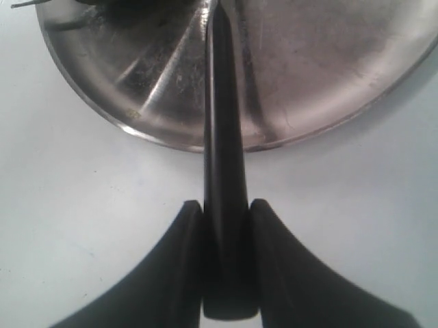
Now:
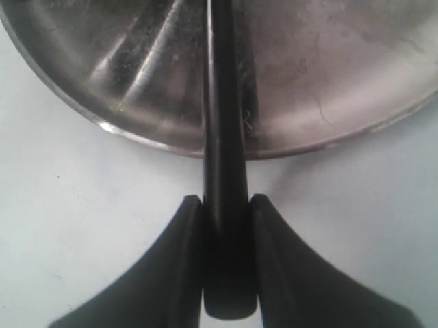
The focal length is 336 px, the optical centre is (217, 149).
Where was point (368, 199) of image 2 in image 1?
[322, 183]
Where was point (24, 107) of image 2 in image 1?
[59, 113]
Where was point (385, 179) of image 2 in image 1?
[334, 168]
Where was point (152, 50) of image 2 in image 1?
[162, 72]
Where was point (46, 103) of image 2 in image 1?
[77, 110]
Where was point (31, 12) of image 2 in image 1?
[69, 41]
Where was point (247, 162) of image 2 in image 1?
hidden
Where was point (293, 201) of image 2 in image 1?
[266, 186]
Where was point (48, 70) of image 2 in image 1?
[82, 85]
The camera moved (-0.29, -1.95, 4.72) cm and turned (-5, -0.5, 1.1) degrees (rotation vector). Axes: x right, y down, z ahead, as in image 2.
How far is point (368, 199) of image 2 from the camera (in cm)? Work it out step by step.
Same point in image 1: (322, 183)
Lens distortion: small
With the camera's turn undone = (322, 183) rotated by (5, 0.5, -1.1) degrees = (325, 152)
Parallax in y = 152 − 199 = -47 px
Pixels from centre = 152 − 149 = 3 px
Depth = (focal length × move down − pixels from centre × move ahead) ÷ parallax = (336 × (-1.95) − 3 × 4.72) ÷ (-47) = (-655.2 − 14.16) ÷ (-47) = -669.36 ÷ (-47) = 14.2 cm
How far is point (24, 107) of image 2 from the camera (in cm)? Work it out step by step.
Same point in image 1: (59, 113)
Lens distortion: small
With the camera's turn undone = (59, 113) rotated by (5, 0.5, -1.1) degrees = (60, 86)
Parallax in x = 60 − 24 = 36 px
Pixels from centre = 60 − 217 = -157 px
Depth = (focal length × move right − pixels from centre × move ahead) ÷ parallax = (336 × (-0.29) − (-157) × 4.72) ÷ 36 = (-97.44 − (-741.04)) ÷ 36 = 643.6 ÷ 36 = 17.9 cm
